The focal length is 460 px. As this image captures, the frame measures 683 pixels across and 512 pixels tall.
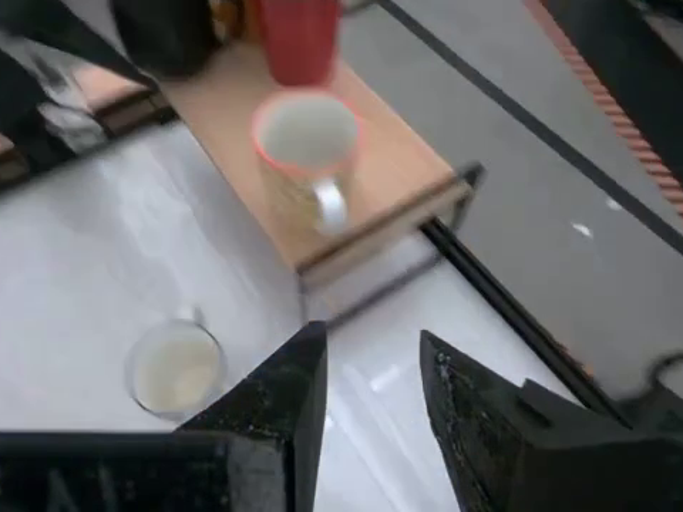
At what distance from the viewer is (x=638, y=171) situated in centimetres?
176.9

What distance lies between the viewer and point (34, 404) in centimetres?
48.2

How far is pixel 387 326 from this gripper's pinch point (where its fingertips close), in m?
0.441

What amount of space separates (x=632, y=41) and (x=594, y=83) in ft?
1.227

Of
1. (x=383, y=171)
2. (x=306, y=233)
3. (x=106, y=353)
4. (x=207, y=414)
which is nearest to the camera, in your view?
(x=207, y=414)

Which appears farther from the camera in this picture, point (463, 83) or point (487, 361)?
point (463, 83)

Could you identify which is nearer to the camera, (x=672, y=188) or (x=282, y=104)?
(x=282, y=104)

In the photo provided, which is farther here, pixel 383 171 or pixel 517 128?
pixel 517 128

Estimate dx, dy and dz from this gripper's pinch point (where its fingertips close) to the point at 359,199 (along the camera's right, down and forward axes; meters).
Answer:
(0.011, -0.073, 0.336)

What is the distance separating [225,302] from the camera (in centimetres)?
54.9

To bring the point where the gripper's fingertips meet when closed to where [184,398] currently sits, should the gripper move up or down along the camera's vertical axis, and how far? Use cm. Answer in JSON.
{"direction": "down", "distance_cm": 10.5}

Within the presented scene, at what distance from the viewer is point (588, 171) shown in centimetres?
175.7

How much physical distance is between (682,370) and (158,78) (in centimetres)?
151.1

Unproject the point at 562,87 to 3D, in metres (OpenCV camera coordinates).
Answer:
(0.929, -0.710, 1.972)

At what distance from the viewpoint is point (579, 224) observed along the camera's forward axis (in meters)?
1.632

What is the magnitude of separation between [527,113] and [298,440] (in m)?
2.062

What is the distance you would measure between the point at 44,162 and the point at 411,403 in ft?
1.876

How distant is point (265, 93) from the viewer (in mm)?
511

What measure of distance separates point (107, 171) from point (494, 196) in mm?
1362

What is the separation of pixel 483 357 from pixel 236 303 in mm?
292

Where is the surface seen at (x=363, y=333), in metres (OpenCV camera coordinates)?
(0.025, 0.090, 0.537)

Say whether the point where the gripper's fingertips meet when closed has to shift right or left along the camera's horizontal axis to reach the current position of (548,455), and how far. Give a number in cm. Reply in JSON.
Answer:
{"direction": "right", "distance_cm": 1.9}

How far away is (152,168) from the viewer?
2.104 feet

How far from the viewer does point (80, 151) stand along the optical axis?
638mm

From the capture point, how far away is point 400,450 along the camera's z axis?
477mm

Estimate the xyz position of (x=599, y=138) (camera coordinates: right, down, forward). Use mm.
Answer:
(1011, -460, 1841)

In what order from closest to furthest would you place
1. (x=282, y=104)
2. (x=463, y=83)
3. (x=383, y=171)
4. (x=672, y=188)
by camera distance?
(x=282, y=104)
(x=383, y=171)
(x=672, y=188)
(x=463, y=83)
